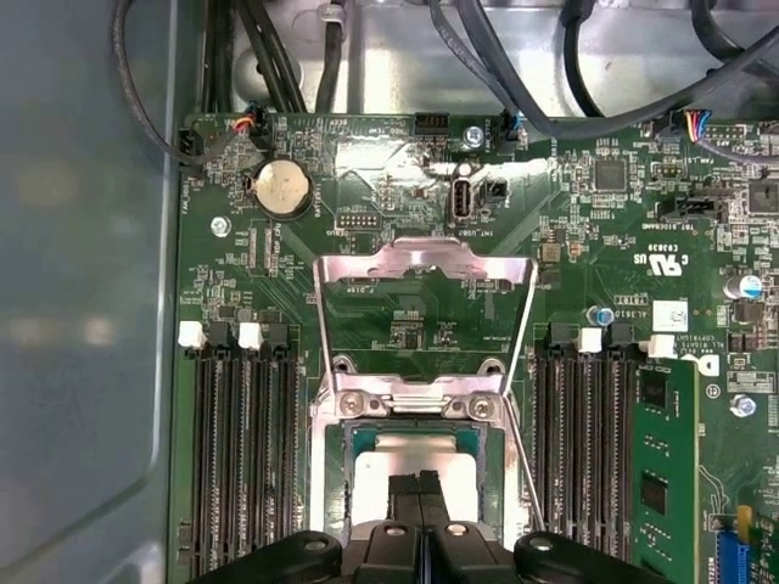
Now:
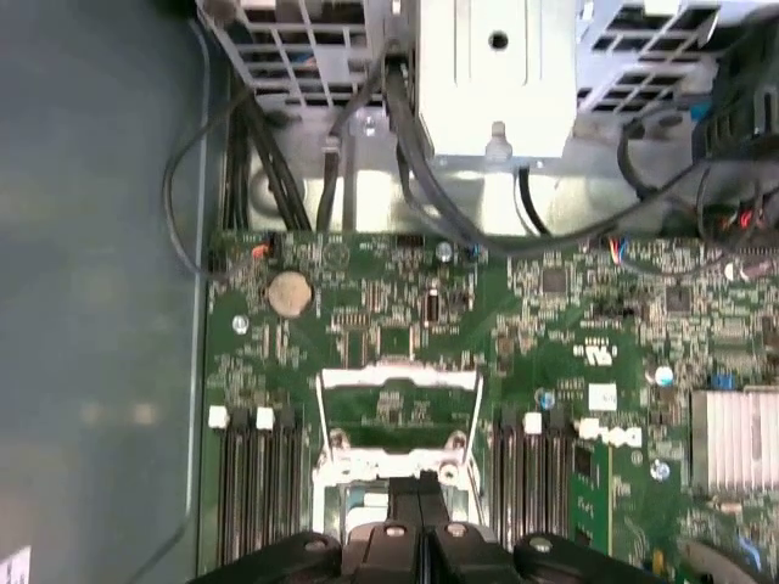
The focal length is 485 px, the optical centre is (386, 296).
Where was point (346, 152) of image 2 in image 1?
[351, 28]
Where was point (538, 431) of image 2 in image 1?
[598, 350]
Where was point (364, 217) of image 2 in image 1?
[374, 104]
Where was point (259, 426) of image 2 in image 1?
[243, 345]
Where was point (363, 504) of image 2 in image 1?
[374, 447]
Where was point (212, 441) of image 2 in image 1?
[185, 369]
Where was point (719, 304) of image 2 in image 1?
out of view
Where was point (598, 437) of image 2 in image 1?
[674, 357]
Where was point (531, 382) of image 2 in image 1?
[582, 297]
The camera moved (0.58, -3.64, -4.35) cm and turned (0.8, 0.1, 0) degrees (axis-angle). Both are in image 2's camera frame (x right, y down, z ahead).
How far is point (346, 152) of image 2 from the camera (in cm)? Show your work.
Match in image 1: (351, 28)
Lens distortion: small
Without the rotation = (351, 28) rotated by (-0.8, -0.1, 0) degrees = (350, 37)
Parallax in y = 37 - 152 = -115 px
Pixels from centre = 37 - 296 = -259 px
Depth = (focal length * move down - pixels from centre * move ahead) / parallax = (485 * (-3.64) - (-259) * (-4.35)) / (-115) = (-1765.4 - 1126.65) / (-115) = -2892.05 / (-115) = 25.1 cm
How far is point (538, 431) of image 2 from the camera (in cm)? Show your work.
Match in image 1: (598, 350)
Lens distortion: small
Without the rotation = (598, 350) rotated by (-0.8, -0.1, 0) degrees = (597, 357)
Parallax in y = 357 - 431 = -74 px
Pixels from centre = 357 - 296 = 61 px
Depth = (focal length * move down - pixels from centre * move ahead) / parallax = (485 * (-3.64) - 61 * (-4.35)) / (-74) = (-1765.4 - (-265.35)) / (-74) = -1500.05 / (-74) = 20.3 cm
